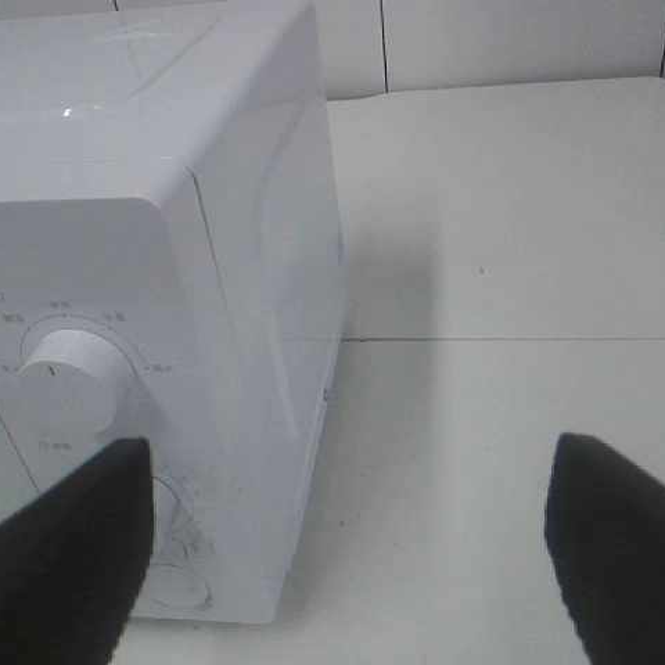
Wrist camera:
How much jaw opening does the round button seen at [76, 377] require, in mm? 34mm
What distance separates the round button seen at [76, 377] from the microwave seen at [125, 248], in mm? 50mm
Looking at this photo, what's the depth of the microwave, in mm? 230mm
